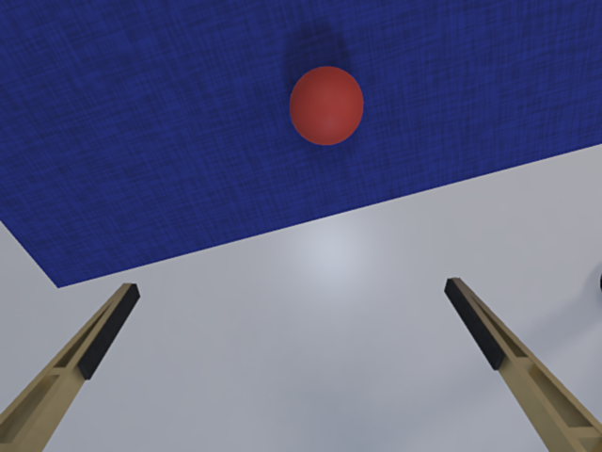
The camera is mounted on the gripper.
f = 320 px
In three-dimensional space, how far apart are the point at (x=592, y=379) and the point at (x=366, y=164)? In cm, please. No need to be exact. Write numbers in words. -> thirty-eight centimetres
Find the depth of the ball near (x=326, y=105). In cm, please. No need to be exact. Write numbers in words. -> seventeen centimetres
From the camera, how far is the point at (x=366, y=164)? In cm, please. No need to be exact. Write numbers in words. -> twenty-three centimetres
Where along the depth axis is the point at (x=340, y=431), counting from the camera? In cm, please. No need to be exact. Write numbers in words. -> thirty-nine centimetres
